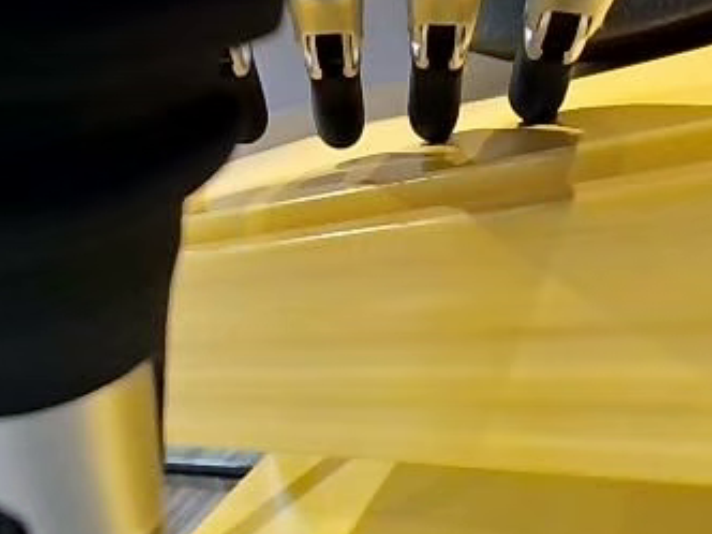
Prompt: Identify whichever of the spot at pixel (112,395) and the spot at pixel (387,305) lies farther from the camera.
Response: the spot at pixel (387,305)

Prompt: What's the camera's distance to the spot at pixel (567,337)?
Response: 8.9 cm

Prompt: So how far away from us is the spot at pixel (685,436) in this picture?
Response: 8.5 cm

